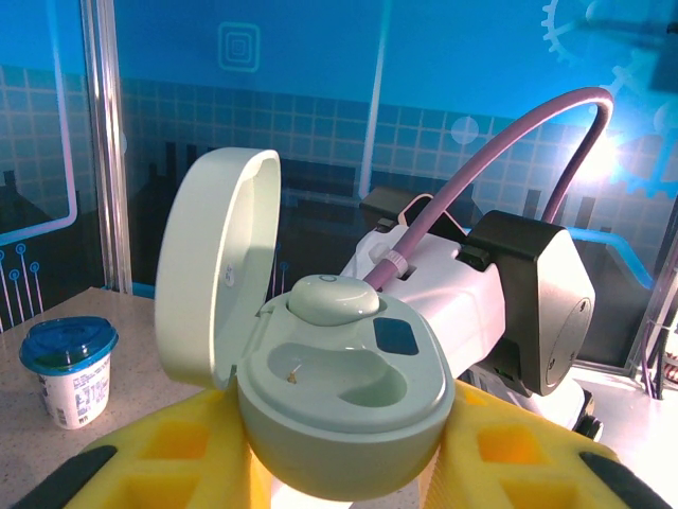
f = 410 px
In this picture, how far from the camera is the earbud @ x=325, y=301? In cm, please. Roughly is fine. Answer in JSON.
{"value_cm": 9}

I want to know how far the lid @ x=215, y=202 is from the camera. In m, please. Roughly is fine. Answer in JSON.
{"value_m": 0.07}

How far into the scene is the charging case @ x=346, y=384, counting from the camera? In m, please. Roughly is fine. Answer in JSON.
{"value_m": 0.08}

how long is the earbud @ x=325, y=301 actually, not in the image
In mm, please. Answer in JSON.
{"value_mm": 20}

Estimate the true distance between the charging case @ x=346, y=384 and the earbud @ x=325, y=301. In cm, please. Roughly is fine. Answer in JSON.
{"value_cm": 2}

